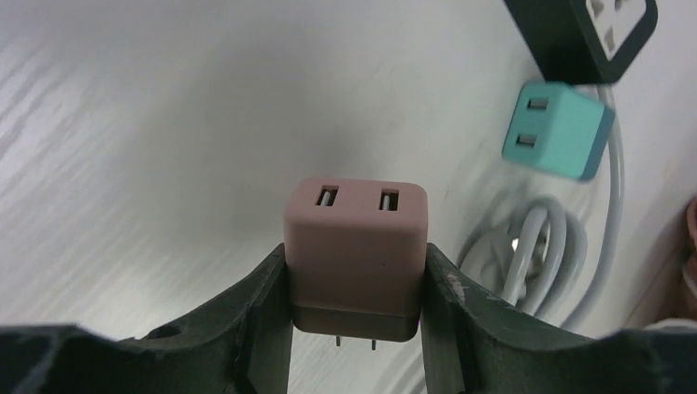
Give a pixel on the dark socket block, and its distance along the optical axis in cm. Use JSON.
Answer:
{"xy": [581, 18], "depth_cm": 16.7}

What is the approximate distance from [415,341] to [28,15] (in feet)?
0.650

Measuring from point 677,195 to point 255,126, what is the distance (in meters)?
0.332

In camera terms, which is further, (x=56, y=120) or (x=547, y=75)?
(x=547, y=75)

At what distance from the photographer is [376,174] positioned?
0.569 feet

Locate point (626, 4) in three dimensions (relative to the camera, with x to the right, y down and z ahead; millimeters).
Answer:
(125, -87, 176)

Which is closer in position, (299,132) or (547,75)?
(299,132)

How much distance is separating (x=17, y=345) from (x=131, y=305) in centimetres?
11.8

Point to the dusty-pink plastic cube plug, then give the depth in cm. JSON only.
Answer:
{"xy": [356, 246], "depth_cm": 10.9}

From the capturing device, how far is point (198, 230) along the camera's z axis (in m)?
0.145

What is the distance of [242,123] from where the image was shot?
0.143 meters

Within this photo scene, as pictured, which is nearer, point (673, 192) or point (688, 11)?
point (688, 11)

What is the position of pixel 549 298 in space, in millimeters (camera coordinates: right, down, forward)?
(100, 50, 195)

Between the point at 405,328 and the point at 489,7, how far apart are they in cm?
14.6

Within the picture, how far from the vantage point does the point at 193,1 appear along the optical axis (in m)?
0.128

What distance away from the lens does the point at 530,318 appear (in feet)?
0.266

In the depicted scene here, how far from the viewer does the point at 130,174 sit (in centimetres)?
13.1

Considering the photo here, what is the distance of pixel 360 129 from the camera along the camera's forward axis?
16.4 cm

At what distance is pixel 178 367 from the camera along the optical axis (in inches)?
1.99
